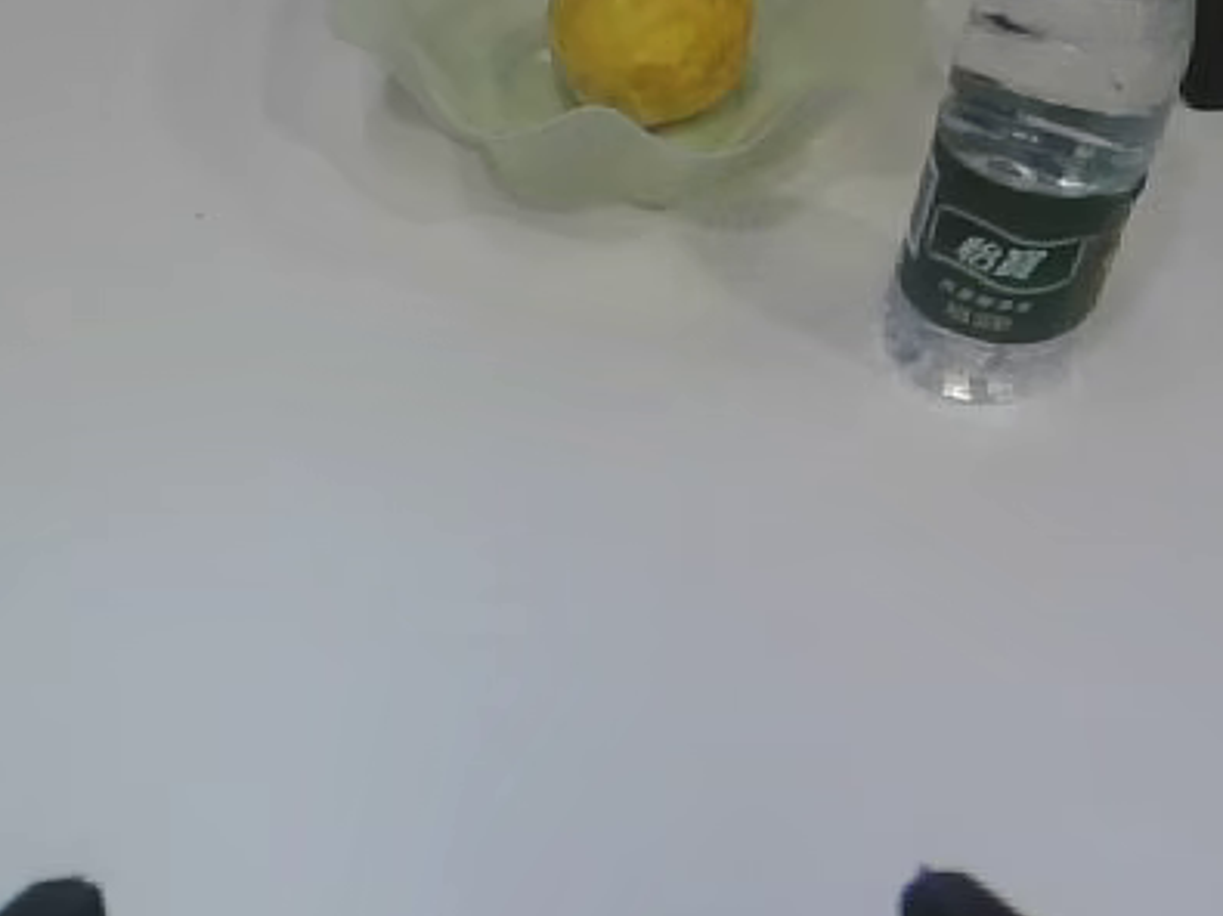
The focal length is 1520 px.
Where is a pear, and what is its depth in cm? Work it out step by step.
Position in the image: (654, 10)
Edges: (549, 10), (753, 10)
Size in pixels = 753 - 549 = 204 px
Physical size ≈ 7.1 cm
Distance from the camera = focal length × physical size / size in pixels = 1520 × 7.1 / 204 = 52.9 cm
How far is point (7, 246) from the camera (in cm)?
51.7
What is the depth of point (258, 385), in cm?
47.6
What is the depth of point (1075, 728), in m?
0.40
